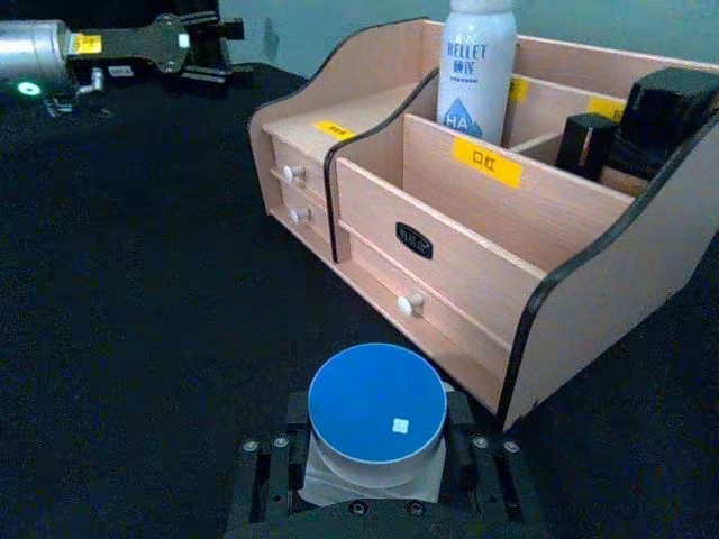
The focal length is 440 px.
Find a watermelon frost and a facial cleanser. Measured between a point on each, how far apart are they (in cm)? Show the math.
Watermelon frost: at (378, 404), depth ~ 14.6 cm
Facial cleanser: at (478, 69), depth ~ 25.7 cm
Difference across the image ~ 17.4 cm
Depth difference = 25.7 - 14.6 = 11.1 cm
Straight-line distance = sqrt(difference across the image**2 + depth difference**2) = sqrt(17.4**2 + 11.1**2) = 20.6 cm
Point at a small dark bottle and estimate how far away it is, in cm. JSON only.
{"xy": [674, 106], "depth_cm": 18.3}
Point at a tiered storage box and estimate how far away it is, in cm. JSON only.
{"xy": [449, 225], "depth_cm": 21.2}
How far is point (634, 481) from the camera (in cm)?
20.0
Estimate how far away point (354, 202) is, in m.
0.282
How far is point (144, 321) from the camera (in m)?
0.302
